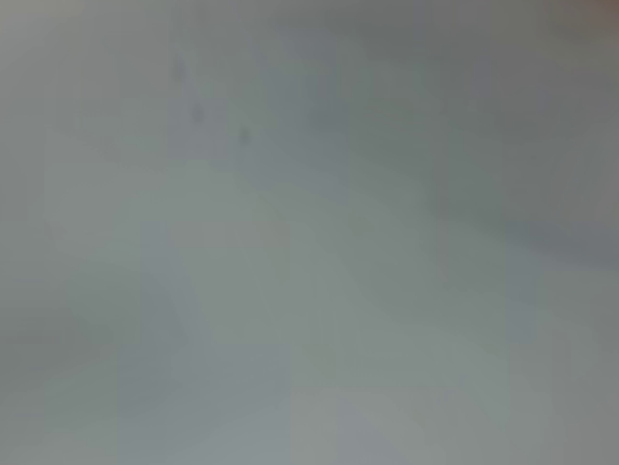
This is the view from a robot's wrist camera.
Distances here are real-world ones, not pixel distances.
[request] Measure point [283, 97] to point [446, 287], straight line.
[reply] About 11.1 cm
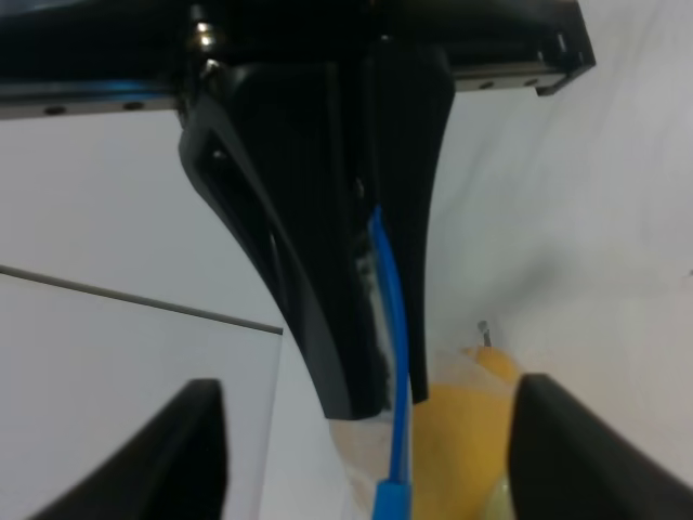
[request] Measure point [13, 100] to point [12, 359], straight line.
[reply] About 40.4 cm
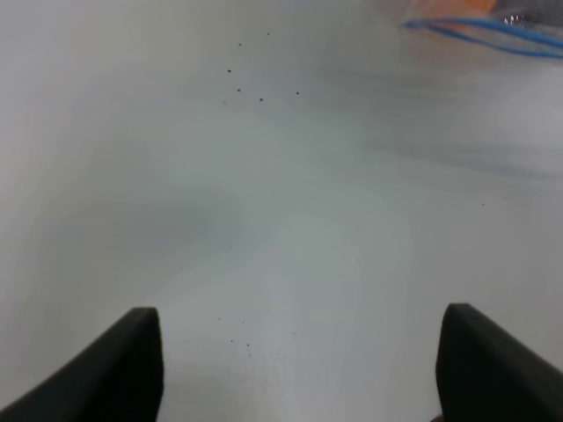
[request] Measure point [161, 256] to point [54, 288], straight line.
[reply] About 8.1 cm
